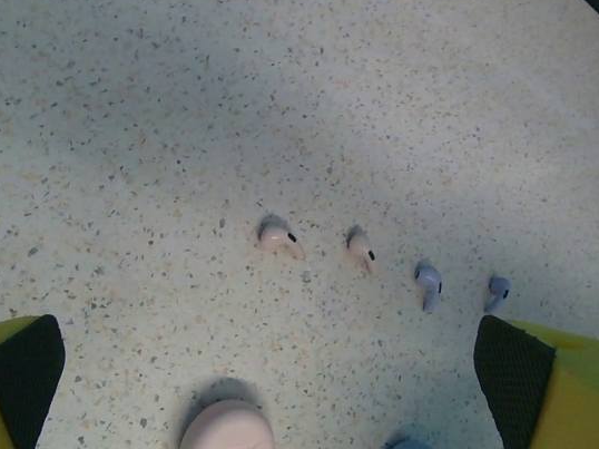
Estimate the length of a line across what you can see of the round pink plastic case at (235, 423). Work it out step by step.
Actual span ≈ 4.1 cm
Endpoints: (189, 423), (268, 423)
Span in the image = 268 - 189 = 79 px
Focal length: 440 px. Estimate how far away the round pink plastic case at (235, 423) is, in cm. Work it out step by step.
Depth = focal length · actual span / span in the image = 440 · 4.1 / 79 = 22.8 cm
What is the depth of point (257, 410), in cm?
22.4
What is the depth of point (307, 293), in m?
0.26
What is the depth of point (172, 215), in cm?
23.0
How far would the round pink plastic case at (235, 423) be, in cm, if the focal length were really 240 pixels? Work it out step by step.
Depth = focal length · actual span / span in the image = 240 · 4.1 / 79 = 12.5 cm
